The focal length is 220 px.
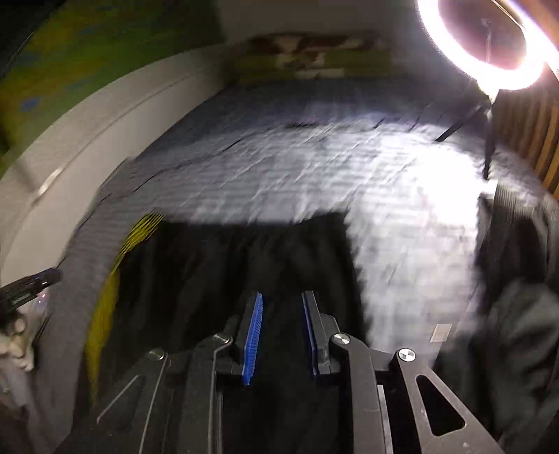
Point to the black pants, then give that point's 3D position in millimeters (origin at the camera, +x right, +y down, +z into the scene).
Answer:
[245,258], at (-46, 29, 267)

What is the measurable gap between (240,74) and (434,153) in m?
1.204

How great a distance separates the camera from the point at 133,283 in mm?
282

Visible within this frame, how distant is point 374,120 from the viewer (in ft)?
1.595

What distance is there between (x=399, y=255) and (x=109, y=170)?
0.961 meters

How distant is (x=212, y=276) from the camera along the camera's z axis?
0.261m

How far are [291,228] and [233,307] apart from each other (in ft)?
0.413

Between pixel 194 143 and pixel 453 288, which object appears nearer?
pixel 453 288

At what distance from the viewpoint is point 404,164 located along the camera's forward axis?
1.118 feet

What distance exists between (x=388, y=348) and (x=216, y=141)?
62.9 centimetres

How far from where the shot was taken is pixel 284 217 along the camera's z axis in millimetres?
312

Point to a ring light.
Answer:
(489, 35)

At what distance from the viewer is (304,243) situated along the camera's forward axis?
0.871 ft

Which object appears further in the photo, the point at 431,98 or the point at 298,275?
the point at 431,98

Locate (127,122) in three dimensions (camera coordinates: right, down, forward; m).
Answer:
(-0.643, -0.475, 0.626)

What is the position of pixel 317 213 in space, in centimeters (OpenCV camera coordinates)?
(5.1, -3.3, 30.2)

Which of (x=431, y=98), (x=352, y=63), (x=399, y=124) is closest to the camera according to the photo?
(x=399, y=124)

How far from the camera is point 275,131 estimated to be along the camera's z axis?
52.1 cm

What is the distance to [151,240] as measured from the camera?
33.0 centimetres
